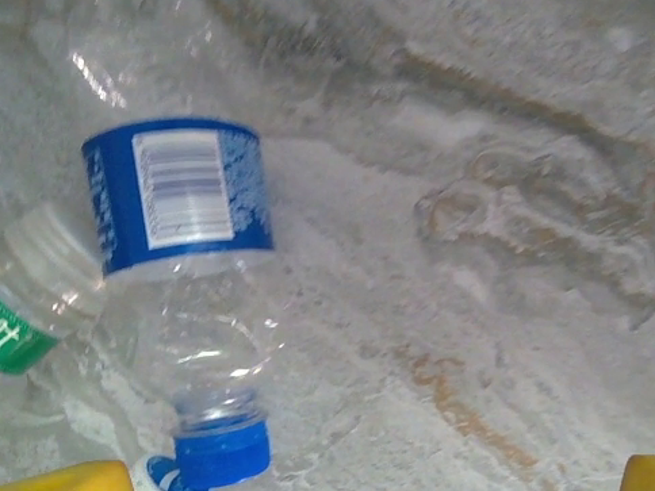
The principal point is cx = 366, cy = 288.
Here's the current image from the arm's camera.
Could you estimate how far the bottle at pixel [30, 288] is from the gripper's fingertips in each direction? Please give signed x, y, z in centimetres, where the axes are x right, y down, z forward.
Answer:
(-11.0, -3.5, 7.8)
